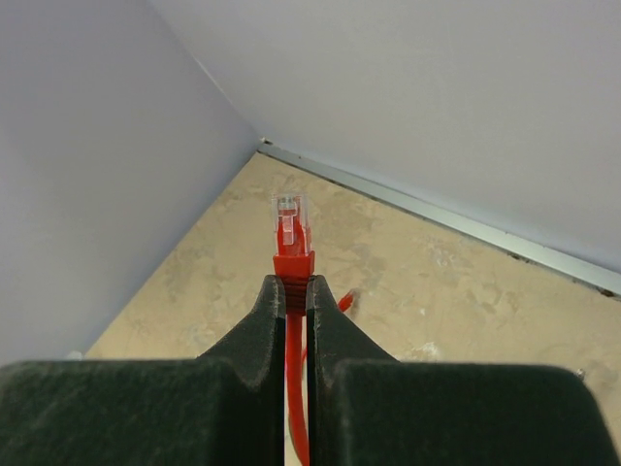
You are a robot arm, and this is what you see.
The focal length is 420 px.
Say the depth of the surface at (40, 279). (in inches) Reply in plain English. The range from the camera to the surface at (40, 279) is 29.7 in.
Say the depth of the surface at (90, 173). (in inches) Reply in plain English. The range from the camera to the surface at (90, 173) is 29.4 in.
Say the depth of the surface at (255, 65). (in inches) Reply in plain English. The range from the camera to the surface at (255, 65) is 25.1 in.
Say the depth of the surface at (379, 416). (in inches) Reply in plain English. The range from the camera to the surface at (379, 416) is 1.3 in.
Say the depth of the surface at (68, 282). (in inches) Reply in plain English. The range from the camera to the surface at (68, 282) is 31.0 in.
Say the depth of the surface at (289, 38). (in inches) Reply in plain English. The range from the camera to the surface at (289, 38) is 19.9 in.
